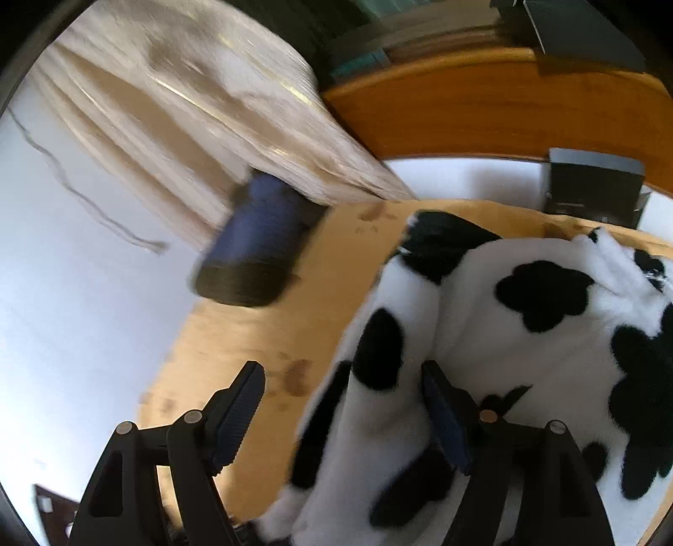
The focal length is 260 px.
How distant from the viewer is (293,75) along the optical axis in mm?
213

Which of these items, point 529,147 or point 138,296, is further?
point 138,296

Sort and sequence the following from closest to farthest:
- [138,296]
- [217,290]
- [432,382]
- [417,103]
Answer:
[432,382], [417,103], [217,290], [138,296]

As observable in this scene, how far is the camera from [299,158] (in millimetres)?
296

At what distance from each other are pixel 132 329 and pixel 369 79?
1.247 metres

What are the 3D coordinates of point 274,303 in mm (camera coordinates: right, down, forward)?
(-95, 12, 361)

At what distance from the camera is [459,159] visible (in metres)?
0.221

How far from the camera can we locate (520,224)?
0.204m

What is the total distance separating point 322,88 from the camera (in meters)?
0.236

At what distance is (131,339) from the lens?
2.890 feet

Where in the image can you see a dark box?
(593, 185)

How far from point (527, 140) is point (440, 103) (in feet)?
0.273

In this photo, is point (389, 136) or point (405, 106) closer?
point (405, 106)

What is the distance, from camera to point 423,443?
9.1 centimetres

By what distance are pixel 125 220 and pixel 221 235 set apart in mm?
744

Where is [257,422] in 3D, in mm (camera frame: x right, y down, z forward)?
(-96, 147, 260)

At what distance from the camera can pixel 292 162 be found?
0.297 m

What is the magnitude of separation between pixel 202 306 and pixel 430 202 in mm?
488
